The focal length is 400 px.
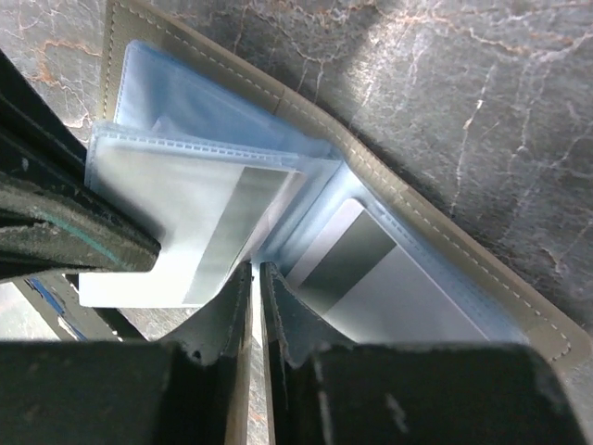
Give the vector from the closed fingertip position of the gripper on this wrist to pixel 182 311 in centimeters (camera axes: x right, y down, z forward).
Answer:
(-4.8, 3.2, 6.7)

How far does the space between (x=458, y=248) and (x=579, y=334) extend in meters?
0.034

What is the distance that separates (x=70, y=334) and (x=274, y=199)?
0.316m

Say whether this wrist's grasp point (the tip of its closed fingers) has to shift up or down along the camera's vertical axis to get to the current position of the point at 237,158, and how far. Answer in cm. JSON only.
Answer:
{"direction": "up", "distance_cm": 3.5}

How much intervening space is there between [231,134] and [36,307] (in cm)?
35.6

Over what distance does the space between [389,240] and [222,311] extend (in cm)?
5.5

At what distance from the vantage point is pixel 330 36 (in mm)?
106

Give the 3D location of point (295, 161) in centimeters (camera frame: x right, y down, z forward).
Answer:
(-0.1, -1.8, 11.8)

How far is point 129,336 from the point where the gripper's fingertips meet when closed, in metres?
0.185

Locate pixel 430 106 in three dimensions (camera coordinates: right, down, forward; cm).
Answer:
(3.2, -2.8, 10.0)

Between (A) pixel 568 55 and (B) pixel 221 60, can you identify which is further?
(B) pixel 221 60

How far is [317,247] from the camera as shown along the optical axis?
0.440ft

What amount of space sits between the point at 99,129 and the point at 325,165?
0.207ft

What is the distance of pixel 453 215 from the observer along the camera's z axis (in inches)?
4.29

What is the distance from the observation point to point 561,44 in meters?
0.082

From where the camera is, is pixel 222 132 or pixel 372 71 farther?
pixel 222 132

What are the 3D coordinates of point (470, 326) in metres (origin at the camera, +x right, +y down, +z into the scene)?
(0.049, 0.030, 0.119)

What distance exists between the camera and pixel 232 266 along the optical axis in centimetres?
14.6

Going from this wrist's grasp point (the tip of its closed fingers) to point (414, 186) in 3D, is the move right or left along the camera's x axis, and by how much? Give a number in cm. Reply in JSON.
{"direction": "right", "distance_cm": 4.6}

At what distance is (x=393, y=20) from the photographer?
96 millimetres

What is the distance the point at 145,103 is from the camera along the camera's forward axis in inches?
5.44

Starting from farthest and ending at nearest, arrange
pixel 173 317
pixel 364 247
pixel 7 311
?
pixel 7 311, pixel 173 317, pixel 364 247

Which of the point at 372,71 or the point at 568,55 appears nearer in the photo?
the point at 568,55

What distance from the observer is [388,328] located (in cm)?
13.2

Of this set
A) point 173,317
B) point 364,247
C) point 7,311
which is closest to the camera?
point 364,247

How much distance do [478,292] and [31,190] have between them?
11.4cm

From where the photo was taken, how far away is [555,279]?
102 mm
